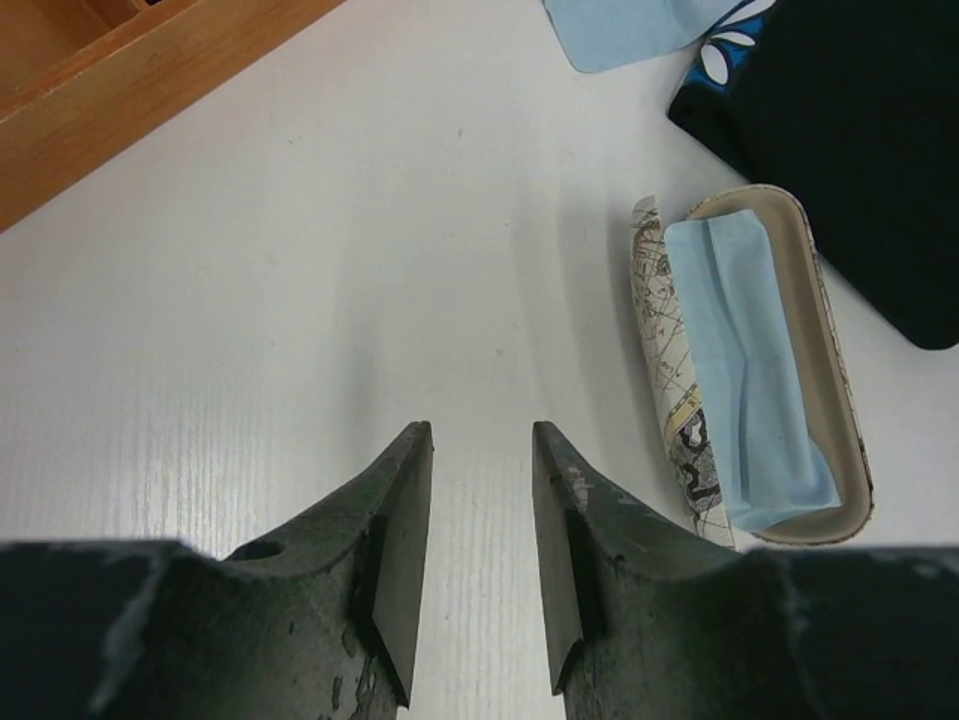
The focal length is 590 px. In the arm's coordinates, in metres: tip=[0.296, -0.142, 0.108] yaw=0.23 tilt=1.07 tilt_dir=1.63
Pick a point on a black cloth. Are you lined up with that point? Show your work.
Black cloth: at (833, 111)
Going straight down, the gripper lands at: (413, 443)
Offset right in the image ≈ 0.210 m
Offset up in the image ≈ 0.167 m
Image right, in the arm's axes = (cos(yaw), sin(yaw)) = (cos(0.23), sin(0.23)) = (0.974, 0.228)
Image up, in the arm's axes = (-sin(yaw), cos(yaw)) = (-0.228, 0.974)
Move = offset right × image right + offset up × image up = 0.210 × (0.974, 0.228) + 0.167 × (-0.228, 0.974) = (0.166, 0.211) m
New position = tip + move = (0.296, -0.142) + (0.166, 0.211) = (0.462, 0.069) m
Distance to move = √(0.166² + 0.211²) = 0.268 m
Lined up (within 0.02 m)? 0.268 ≥ 0.02, so no
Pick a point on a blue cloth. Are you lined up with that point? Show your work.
Blue cloth: at (773, 473)
Going straight down, the gripper lands at: (413, 443)
Offset right in the image ≈ 0.152 m
Offset up in the image ≈ -0.014 m
Image right, in the arm's axes = (cos(yaw), sin(yaw)) = (cos(0.23), sin(0.23)) = (0.974, 0.228)
Image up, in the arm's axes = (-sin(yaw), cos(yaw)) = (-0.228, 0.974)
Move = offset right × image right + offset up × image up = 0.152 × (0.974, 0.228) + (-0.014) × (-0.228, 0.974) = (0.151, 0.021) m
New position = tip + move = (0.296, -0.142) + (0.151, 0.021) = (0.447, -0.121) m
Distance to move = √(0.151² + 0.021²) = 0.152 m
Lined up (within 0.02 m)? 0.152 ≥ 0.02, so no
